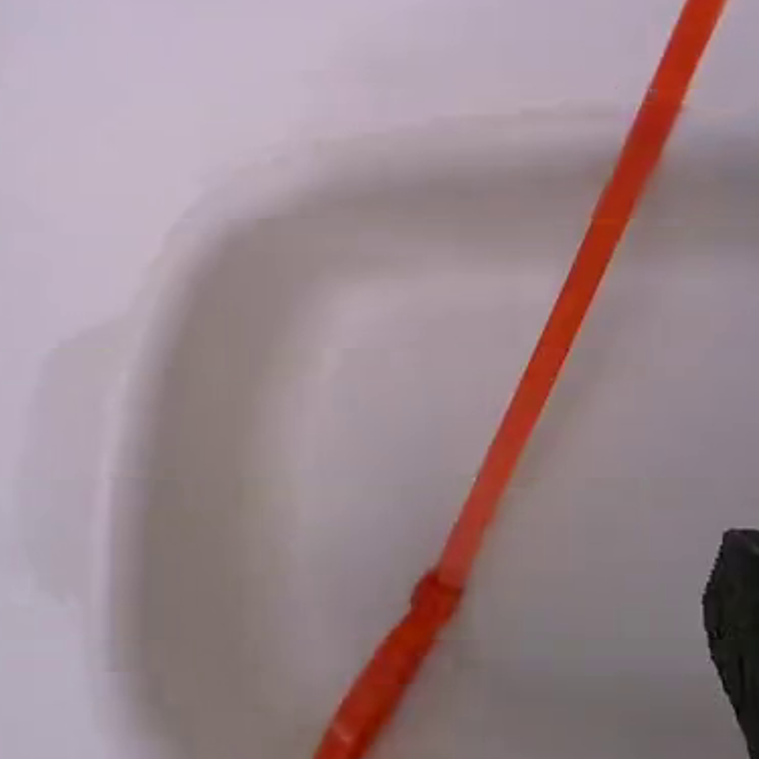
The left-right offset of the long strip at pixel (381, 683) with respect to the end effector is 0.011 meters to the right.
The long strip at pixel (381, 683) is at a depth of 0.171 meters.
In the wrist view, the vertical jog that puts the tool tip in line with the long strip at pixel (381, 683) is 0.078 meters down.
